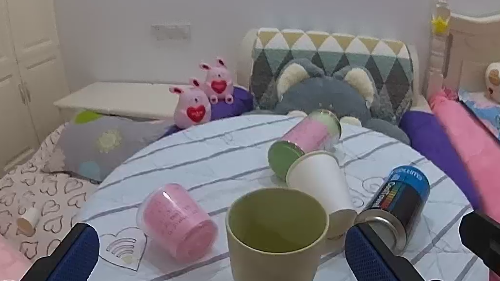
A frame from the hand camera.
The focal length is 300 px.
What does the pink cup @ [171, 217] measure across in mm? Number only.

58

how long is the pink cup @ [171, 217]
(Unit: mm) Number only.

84

